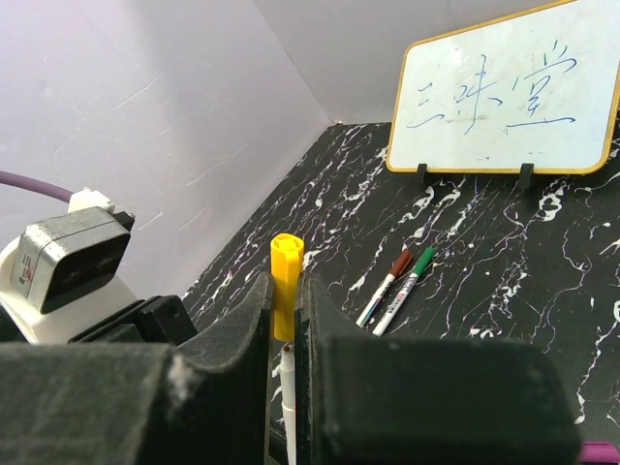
[request] Is the separation between the spot at pixel (461, 140) and the camera under 300 millimeters?
[reply] nope
[request] Distance, the spot at pixel (236, 344) to the spot at pixel (461, 140) (millimeters)?
[reply] 529 millimeters
[request] The spot at pixel (299, 36) is further than the spot at pixel (526, 427) by how much (millimeters)?
[reply] 758 millimeters
